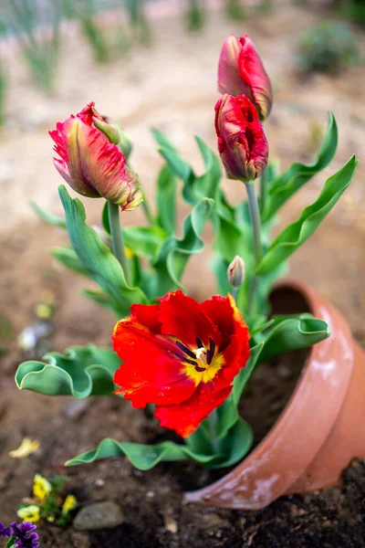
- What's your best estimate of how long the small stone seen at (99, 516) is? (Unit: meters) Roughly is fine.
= 0.03
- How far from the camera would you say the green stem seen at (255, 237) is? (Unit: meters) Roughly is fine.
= 0.56
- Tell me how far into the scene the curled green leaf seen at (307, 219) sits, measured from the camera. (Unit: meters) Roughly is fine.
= 0.53
